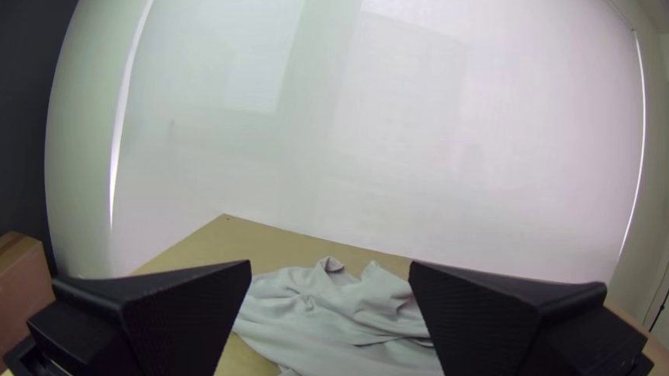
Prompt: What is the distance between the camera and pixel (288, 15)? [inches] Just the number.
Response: 20.0

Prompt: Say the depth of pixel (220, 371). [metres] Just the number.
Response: 0.179

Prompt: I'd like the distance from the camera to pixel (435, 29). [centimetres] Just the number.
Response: 50.4

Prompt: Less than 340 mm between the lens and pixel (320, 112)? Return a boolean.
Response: false

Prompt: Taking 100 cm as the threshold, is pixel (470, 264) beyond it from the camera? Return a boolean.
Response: false

